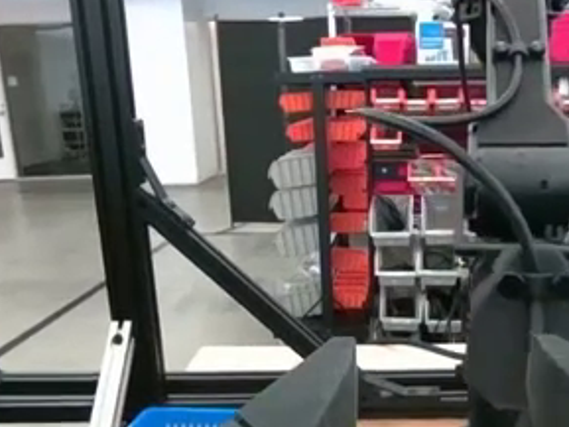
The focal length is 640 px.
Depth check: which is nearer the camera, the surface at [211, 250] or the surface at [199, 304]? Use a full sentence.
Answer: Comparing the surface at [211, 250] and the surface at [199, 304], the smaller distance from the camera belongs to the surface at [211, 250].
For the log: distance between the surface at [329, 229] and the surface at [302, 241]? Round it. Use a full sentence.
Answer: The vector from the surface at [329, 229] to the surface at [302, 241] has a length of 0.2 metres.
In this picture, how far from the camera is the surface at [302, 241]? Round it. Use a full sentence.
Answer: The z-distance from the camera to the surface at [302, 241] is 2.8 metres.
